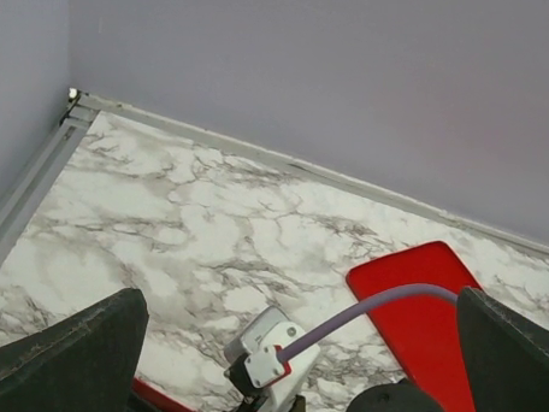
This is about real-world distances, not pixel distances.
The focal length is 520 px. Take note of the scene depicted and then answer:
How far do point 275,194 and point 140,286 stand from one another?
0.25 m

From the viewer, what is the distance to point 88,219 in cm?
65.0

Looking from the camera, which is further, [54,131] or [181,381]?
[54,131]

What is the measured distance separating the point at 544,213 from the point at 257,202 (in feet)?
1.62

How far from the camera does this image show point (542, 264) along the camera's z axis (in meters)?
0.85

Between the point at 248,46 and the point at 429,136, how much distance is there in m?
0.29

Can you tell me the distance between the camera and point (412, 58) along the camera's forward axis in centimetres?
69.8

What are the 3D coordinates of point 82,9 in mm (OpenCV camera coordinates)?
(-250, -258, 725)

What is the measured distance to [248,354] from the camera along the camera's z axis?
301mm

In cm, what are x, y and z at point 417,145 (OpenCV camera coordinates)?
(22.1, -9.3, 79.1)

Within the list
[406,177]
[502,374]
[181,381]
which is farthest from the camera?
[406,177]

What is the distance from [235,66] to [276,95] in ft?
0.23

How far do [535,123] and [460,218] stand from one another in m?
0.20

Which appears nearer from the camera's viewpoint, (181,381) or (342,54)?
(181,381)

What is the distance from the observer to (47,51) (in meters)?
0.69

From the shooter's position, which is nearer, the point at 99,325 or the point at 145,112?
the point at 99,325

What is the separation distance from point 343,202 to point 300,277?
6.81 inches

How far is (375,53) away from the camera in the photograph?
2.302 ft

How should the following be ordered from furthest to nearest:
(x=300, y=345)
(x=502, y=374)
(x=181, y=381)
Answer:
(x=181, y=381) > (x=300, y=345) > (x=502, y=374)

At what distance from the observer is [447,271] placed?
0.76 m

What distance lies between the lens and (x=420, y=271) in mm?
745

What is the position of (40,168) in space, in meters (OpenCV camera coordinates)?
(-0.301, -0.048, 0.710)

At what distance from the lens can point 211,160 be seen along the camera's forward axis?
2.555 ft
